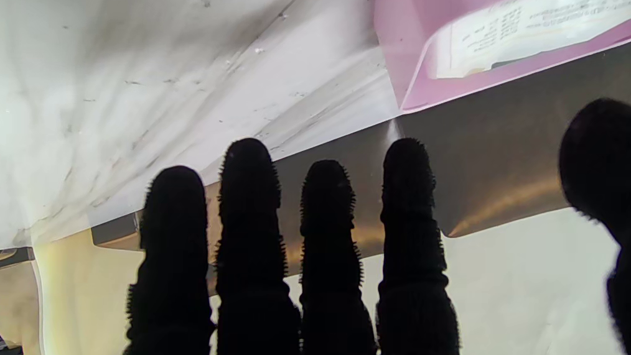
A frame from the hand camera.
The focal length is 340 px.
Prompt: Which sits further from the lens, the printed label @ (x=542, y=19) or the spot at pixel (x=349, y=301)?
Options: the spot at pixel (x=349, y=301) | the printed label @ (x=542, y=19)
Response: the printed label @ (x=542, y=19)

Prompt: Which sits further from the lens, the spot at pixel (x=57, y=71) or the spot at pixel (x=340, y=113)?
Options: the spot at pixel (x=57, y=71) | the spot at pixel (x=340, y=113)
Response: the spot at pixel (x=340, y=113)

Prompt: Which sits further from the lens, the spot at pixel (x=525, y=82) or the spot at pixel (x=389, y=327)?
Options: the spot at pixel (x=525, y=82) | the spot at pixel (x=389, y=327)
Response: the spot at pixel (x=525, y=82)

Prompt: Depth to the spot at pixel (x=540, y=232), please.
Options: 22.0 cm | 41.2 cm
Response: 41.2 cm

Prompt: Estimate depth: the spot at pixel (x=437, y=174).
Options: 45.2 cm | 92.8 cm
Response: 45.2 cm

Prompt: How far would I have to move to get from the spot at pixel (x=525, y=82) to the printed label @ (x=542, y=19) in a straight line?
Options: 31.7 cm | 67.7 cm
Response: 31.7 cm

